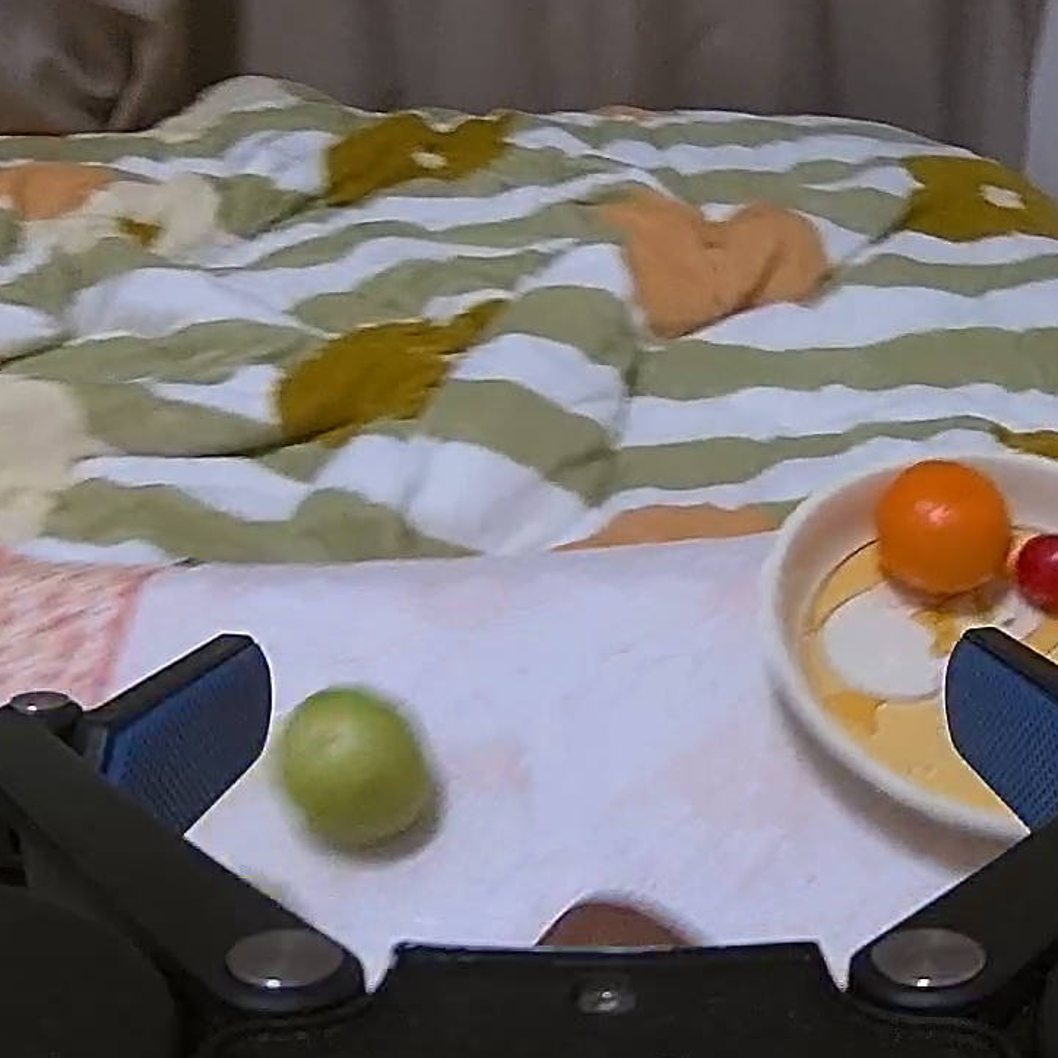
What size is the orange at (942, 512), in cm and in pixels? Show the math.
True size ≈ 5.4 cm
Endpoints: (942, 461), (942, 596)
Apparent size = 596 − 461 = 135 px
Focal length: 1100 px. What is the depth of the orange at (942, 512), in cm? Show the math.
Distance = focal length × true size ÷ apparent size = 1100 × 5.4 ÷ 135 = 44.0 cm
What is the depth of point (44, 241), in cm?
99.4
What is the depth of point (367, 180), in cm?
118.4
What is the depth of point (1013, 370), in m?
0.885
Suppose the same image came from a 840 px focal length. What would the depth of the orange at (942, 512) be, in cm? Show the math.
Distance = focal length × true size ÷ apparent size = 840 × 5.4 ÷ 135 = 33.6 cm
